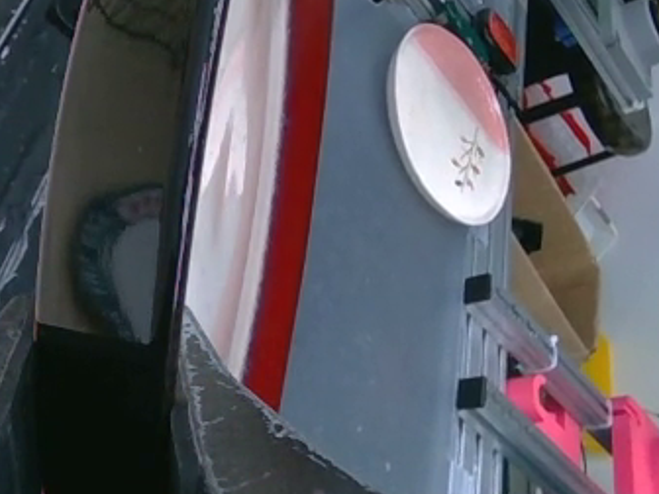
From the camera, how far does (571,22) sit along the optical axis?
4.552 feet

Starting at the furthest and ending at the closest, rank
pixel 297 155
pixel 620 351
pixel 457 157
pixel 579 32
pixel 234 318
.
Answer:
pixel 620 351 > pixel 579 32 > pixel 457 157 > pixel 297 155 > pixel 234 318

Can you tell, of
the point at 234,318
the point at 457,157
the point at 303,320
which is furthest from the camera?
the point at 457,157

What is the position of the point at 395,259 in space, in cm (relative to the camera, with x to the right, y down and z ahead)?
(5.4, 1.0, 78.7)

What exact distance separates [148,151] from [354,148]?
0.673m

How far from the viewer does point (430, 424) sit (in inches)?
30.32

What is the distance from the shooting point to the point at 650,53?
1.541 metres

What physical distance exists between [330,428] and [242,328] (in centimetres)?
40.7

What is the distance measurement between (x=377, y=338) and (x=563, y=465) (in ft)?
1.036

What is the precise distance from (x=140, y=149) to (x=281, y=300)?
0.177 m

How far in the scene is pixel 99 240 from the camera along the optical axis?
0.365 feet

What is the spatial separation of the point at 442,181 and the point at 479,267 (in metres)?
0.111

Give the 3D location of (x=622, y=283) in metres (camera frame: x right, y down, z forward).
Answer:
(0.931, 0.109, 3.042)

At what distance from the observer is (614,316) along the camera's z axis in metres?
2.994

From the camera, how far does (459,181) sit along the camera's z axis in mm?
893

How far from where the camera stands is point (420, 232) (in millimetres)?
841

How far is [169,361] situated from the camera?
0.354ft

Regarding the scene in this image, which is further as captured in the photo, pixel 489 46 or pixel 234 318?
pixel 489 46

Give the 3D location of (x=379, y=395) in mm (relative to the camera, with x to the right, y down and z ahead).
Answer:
(36, 118, 715)

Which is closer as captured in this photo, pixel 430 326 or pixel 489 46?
pixel 430 326

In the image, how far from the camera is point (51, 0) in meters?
0.513

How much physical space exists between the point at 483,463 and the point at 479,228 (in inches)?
9.59

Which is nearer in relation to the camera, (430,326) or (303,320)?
(303,320)
